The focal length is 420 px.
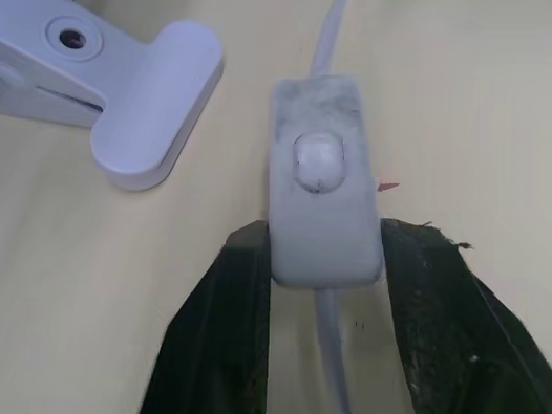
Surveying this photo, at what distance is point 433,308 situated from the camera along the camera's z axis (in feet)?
0.229

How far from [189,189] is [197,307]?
77 mm

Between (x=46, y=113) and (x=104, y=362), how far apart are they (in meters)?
0.096

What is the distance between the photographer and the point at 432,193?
0.129 m

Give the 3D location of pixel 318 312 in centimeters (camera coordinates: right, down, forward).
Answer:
(1.1, 2.8, 11.1)

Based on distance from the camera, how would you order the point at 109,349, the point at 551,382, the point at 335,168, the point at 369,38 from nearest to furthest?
the point at 551,382 → the point at 335,168 → the point at 109,349 → the point at 369,38

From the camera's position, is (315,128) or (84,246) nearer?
(315,128)

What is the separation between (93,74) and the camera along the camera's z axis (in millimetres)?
135

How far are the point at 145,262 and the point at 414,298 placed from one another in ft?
0.285

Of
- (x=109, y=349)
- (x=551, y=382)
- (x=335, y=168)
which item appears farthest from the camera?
(x=109, y=349)

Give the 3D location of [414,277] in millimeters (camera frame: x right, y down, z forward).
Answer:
(27, 14, 80)

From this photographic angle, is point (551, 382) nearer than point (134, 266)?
Yes

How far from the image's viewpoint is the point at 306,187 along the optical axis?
0.093 metres

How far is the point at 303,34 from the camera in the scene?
16.9cm

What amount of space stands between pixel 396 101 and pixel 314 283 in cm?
8.8

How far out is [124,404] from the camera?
0.116 m

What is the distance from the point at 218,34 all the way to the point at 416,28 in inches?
3.25

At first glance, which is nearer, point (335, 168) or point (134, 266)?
point (335, 168)

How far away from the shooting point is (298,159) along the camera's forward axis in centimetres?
9.5

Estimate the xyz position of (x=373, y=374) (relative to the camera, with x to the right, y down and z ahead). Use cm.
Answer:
(2.4, 4.1, 10.2)

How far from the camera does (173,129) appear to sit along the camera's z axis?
0.139 m

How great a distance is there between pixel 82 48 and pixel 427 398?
141 millimetres

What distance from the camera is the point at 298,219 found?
9.2 centimetres
